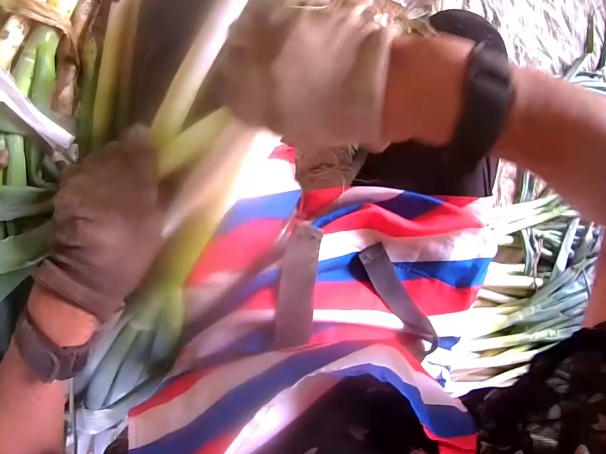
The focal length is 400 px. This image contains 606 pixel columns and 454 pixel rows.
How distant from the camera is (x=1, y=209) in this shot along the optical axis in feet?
0.860

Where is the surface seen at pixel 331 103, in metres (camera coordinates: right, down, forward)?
(0.017, -0.065, 0.207)

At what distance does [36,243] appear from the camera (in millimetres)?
264

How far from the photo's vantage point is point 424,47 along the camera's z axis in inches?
7.59

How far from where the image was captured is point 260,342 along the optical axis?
318 millimetres

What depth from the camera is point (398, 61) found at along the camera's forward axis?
196 mm

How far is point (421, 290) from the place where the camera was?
37.9 centimetres

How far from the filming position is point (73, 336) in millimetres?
228

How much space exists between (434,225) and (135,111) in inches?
12.70

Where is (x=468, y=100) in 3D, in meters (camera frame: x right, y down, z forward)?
(0.090, -0.064, 0.193)

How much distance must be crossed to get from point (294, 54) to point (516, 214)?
942 millimetres

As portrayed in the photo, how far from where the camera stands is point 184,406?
0.242 meters

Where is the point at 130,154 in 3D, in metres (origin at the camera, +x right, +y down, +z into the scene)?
(-0.127, -0.053, 0.275)

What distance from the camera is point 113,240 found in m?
0.243
